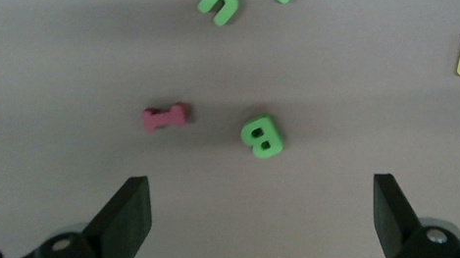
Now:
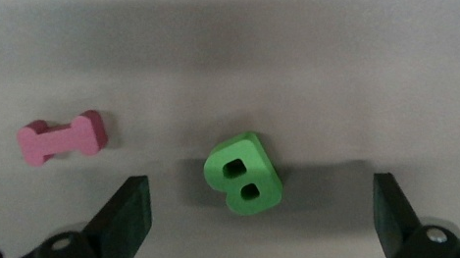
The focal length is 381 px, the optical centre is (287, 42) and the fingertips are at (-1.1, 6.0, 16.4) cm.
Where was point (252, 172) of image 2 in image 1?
[267, 135]
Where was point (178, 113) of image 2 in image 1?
[227, 103]
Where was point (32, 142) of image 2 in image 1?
[149, 119]
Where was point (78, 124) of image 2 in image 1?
[174, 109]
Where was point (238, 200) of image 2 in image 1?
[259, 150]
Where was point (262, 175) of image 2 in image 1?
[272, 136]
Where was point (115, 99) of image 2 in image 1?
[192, 96]
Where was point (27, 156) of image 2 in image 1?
[146, 126]
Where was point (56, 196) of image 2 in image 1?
[159, 149]
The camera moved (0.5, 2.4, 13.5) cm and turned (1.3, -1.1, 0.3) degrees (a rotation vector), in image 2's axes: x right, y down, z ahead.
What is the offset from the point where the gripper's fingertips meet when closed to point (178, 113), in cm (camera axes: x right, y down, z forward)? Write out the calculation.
Same point in image 1: (227, 103)
Lens distortion: small
Corrected for the turn = (227, 103) rotated by (-1.3, 1.1, -0.3) degrees = (235, 112)
Disparity in x = 235 - 178 = 57 px
Pixels from centre = 235 - 287 = -52 px
Depth = (focal length * move right - pixels from centre * move ahead) / disparity = (381 * 0.5 - (-52) * 13.5) / 57 = (190.5 - (-702)) / 57 = 892.5 / 57 = 15.7 cm
Right of the camera = (x - centre x) * depth / focal length = (178 - 287) * 15.7 / 381 = -4.5 cm
Down from the camera = (y - centre y) * depth / focal length = (113 - 42) * 15.7 / 381 = 2.9 cm
Offset = (right, down, depth) - fingertips = (-4.5, 2.9, 15.7) - (-1.1, 6.0, 16.4) = (-3.4, -3.1, -0.7) cm
Is that point where the fingertips would close? no
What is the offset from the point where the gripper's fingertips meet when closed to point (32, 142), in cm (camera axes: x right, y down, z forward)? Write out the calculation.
Same point in image 1: (149, 119)
Lens distortion: small
Corrected for the turn = (149, 119) rotated by (-1.3, 1.1, -0.3) degrees = (157, 128)
Disparity in x = 157 - 32 = 125 px
Pixels from centre = 157 - 287 = -130 px
Depth = (focal length * move right - pixels from centre * move ahead) / disparity = (381 * 0.5 - (-130) * 13.5) / 125 = (190.5 - (-1755)) / 125 = 1945.5 / 125 = 15.6 cm
Right of the camera: about -10.6 cm
Down from the camera: about 4.1 cm
Offset = (right, down, depth) - fingertips = (-10.6, 4.1, 15.6) - (-1.1, 6.0, 16.4) = (-9.5, -1.9, -0.8) cm
Is that point where the fingertips would close? no
